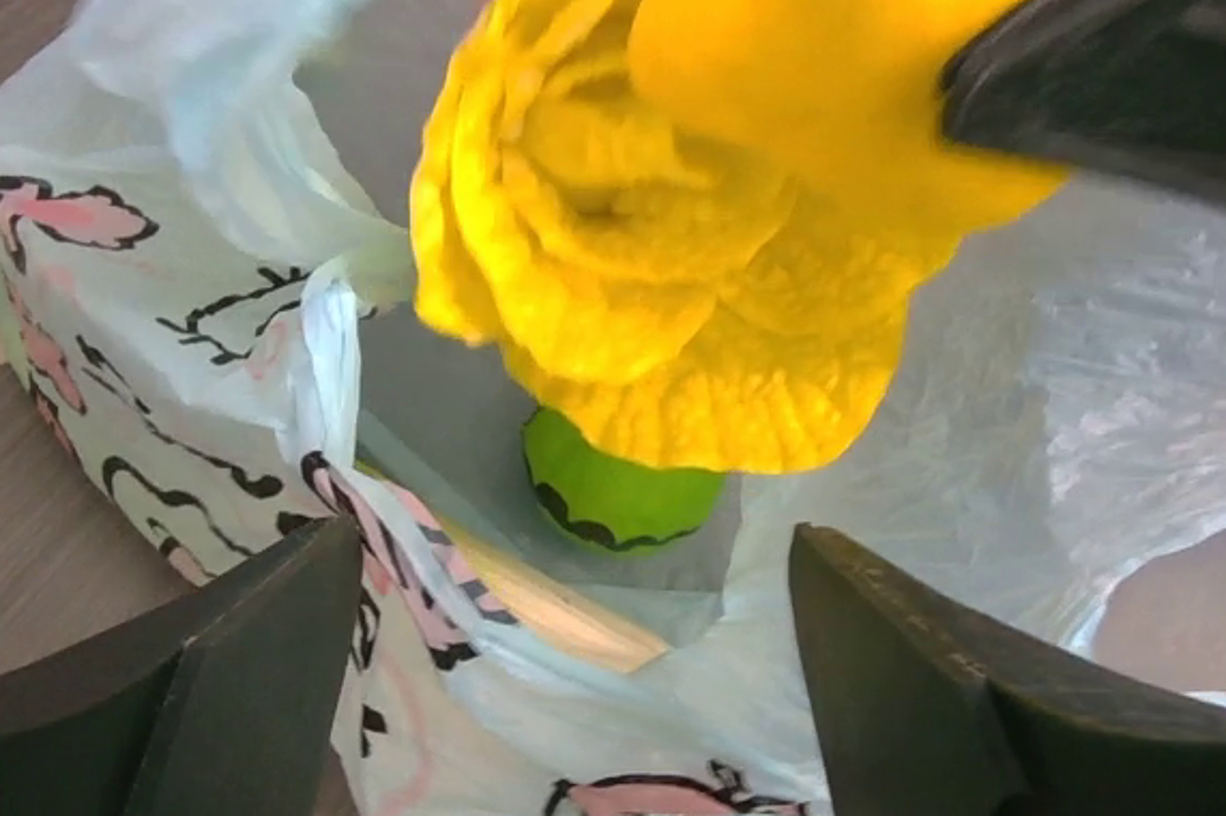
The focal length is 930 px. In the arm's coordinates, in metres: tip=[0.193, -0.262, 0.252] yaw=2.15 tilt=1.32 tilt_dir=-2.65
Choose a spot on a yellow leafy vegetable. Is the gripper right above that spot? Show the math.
Yellow leafy vegetable: pixel (698, 198)
Going straight down, the gripper lands at: (394, 724)
Gap right in the image ≈ 0.026 m
Gap up in the image ≈ 0.073 m
Image right, in the arm's axes = (cos(yaw), sin(yaw)) = (cos(2.15), sin(2.15)) = (-0.547, 0.837)
Image up, in the arm's axes = (-sin(yaw), cos(yaw)) = (-0.837, -0.547)
Move = gap right · image right + gap up · image up = 0.026 · (-0.547, 0.837) + 0.073 · (-0.837, -0.547) = (-0.075, -0.018) m
New position = tip + move = (0.193, -0.262) + (-0.075, -0.018) = (0.118, -0.280) m
Length of the move = √((-0.075)² + (-0.018)²) = 0.077 m
Lined up (within 0.02 m)? 0.077 ≥ 0.02, so no
